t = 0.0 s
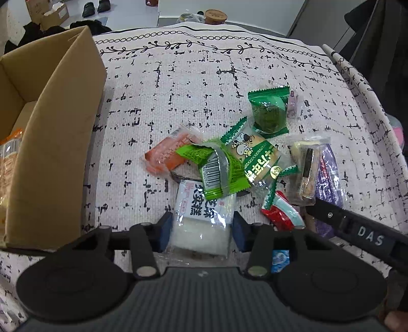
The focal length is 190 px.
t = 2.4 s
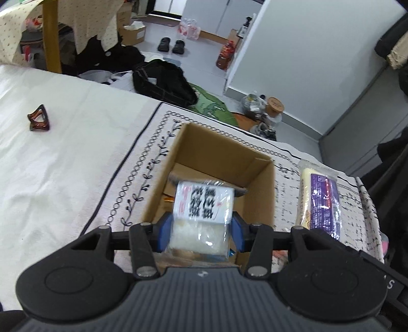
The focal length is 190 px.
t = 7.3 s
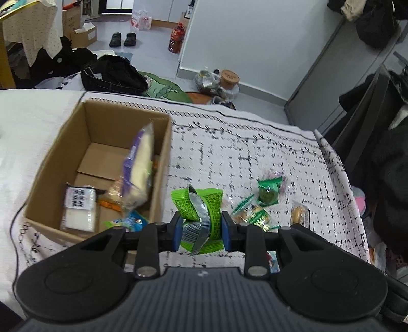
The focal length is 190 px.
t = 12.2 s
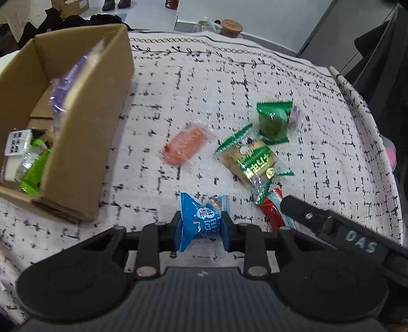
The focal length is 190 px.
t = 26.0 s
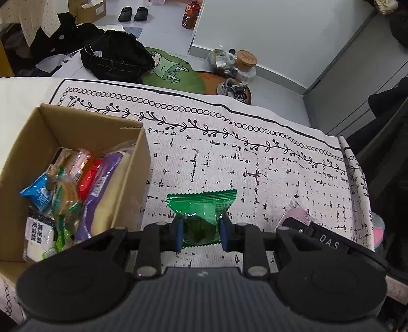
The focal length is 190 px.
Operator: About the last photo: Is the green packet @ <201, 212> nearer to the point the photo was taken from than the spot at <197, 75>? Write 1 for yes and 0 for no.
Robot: 1
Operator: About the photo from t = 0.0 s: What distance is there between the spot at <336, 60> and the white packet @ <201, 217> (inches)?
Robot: 16.4 inches
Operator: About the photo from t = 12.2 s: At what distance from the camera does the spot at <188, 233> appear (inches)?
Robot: 5.1 inches
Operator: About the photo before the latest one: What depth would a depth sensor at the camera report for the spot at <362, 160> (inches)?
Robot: 9.7 inches
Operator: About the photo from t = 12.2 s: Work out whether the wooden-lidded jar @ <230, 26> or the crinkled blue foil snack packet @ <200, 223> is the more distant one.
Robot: the wooden-lidded jar
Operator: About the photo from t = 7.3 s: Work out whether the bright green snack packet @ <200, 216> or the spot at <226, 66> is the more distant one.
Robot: the spot at <226, 66>
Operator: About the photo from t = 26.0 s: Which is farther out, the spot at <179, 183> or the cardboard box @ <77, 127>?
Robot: the spot at <179, 183>
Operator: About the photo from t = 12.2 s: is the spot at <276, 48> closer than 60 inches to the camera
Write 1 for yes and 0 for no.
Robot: 1
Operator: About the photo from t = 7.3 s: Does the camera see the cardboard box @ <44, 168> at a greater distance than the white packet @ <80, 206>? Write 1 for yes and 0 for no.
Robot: 0
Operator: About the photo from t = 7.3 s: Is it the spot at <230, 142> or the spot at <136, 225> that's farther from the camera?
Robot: the spot at <230, 142>
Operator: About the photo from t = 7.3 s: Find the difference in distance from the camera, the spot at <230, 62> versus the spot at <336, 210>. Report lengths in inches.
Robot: 32.2 inches
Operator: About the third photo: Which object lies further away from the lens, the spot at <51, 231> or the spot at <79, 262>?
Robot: the spot at <51, 231>
